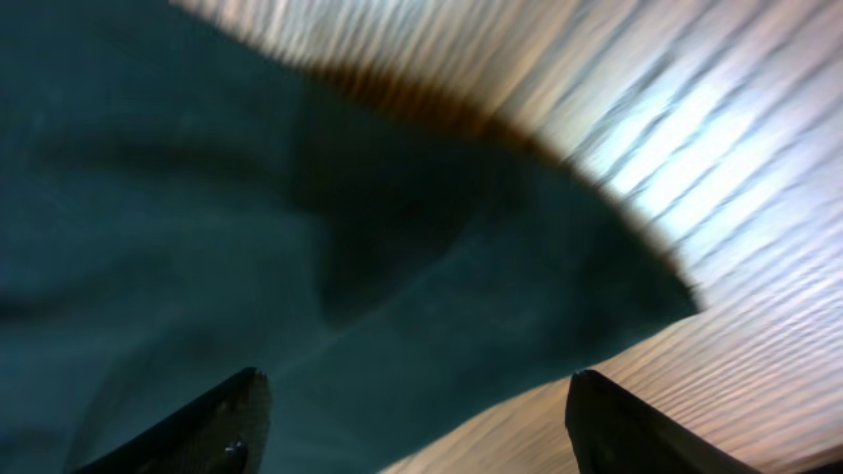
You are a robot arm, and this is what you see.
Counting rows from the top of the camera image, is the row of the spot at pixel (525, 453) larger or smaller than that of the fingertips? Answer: larger
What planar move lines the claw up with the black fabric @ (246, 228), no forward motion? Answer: left by 5.5 cm, up by 1.6 cm
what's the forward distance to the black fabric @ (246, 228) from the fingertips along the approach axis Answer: roughly 5.3 cm
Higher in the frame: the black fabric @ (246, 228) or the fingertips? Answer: the black fabric @ (246, 228)
